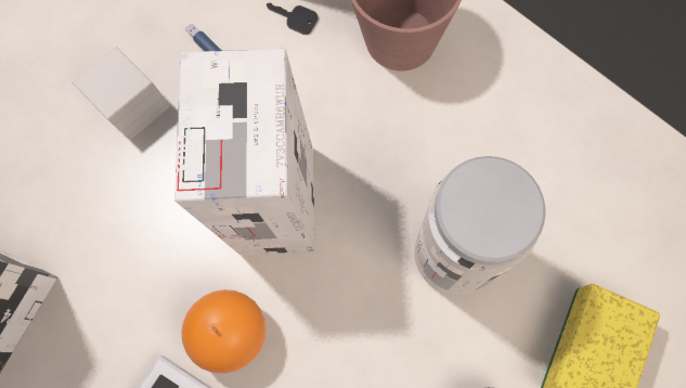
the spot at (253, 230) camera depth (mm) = 393
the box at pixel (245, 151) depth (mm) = 326
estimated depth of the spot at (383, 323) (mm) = 455
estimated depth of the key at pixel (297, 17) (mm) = 532
